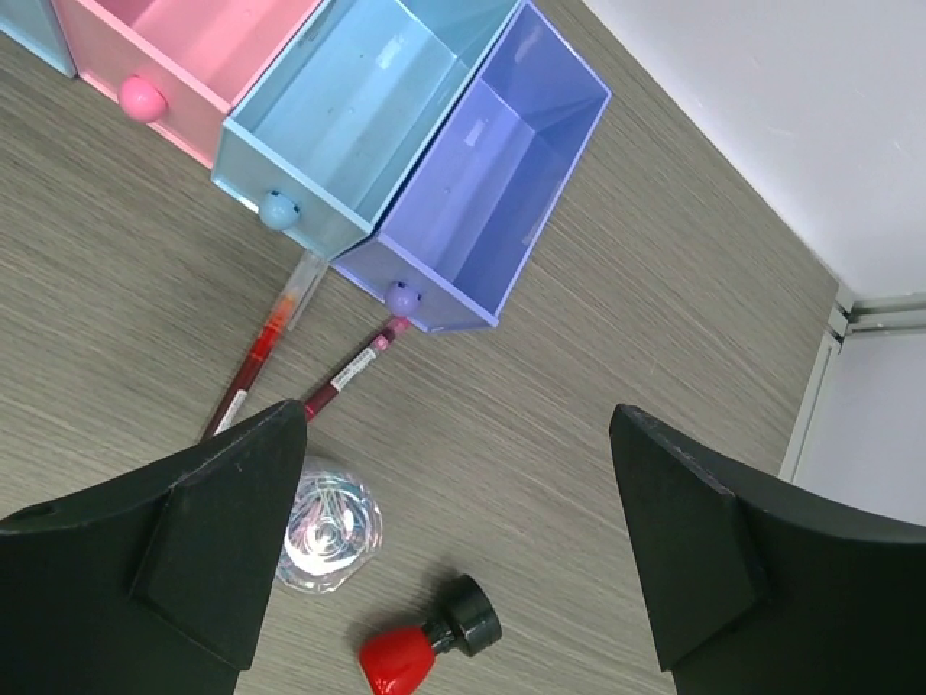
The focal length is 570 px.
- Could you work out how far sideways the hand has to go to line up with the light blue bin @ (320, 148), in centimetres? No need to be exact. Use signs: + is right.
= -8
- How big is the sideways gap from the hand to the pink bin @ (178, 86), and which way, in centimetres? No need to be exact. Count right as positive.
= -12
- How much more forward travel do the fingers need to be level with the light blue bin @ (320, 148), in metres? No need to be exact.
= 0.21
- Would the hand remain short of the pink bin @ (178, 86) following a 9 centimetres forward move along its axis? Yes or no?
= Yes
